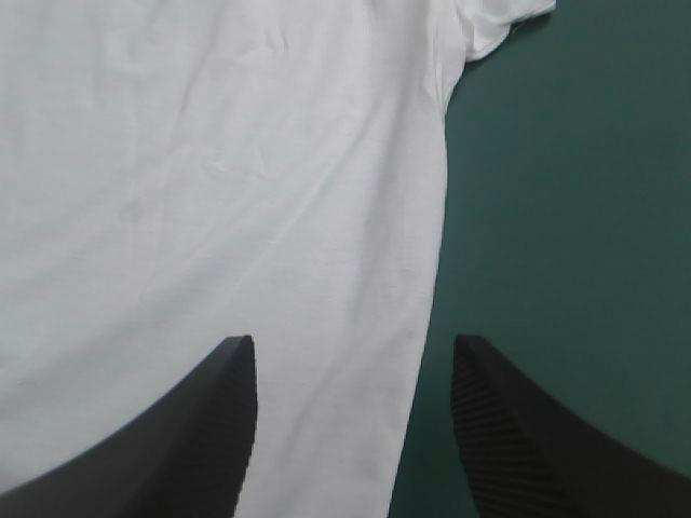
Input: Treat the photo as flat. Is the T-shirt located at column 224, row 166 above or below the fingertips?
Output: Above.
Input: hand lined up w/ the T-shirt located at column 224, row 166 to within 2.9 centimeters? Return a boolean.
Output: False
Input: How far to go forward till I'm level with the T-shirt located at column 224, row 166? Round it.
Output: 15 centimeters.
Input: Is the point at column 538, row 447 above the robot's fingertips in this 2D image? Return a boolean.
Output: False.
